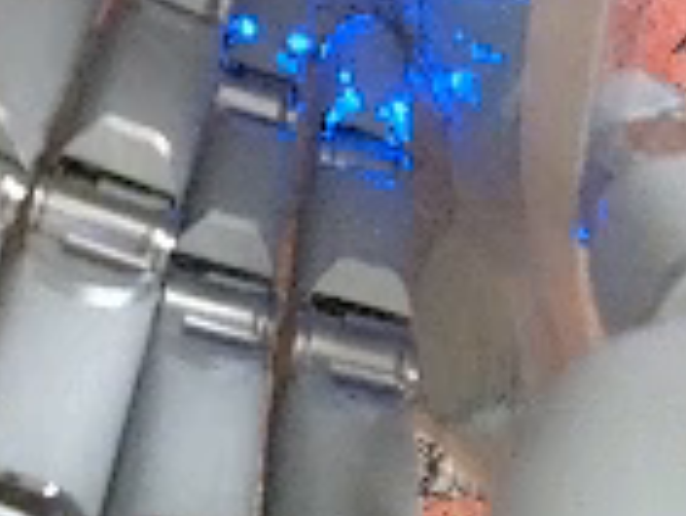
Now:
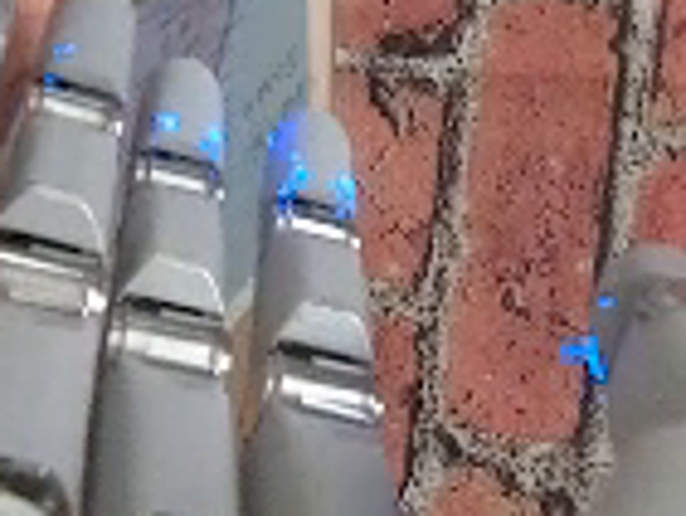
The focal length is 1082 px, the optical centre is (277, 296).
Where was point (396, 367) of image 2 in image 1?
hidden
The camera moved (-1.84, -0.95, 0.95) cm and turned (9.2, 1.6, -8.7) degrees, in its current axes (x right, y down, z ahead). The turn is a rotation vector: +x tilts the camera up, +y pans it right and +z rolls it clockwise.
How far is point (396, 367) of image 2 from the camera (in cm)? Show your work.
Match in image 1: hidden, so can't triangulate
Depth by eye ≈ 44.3 cm
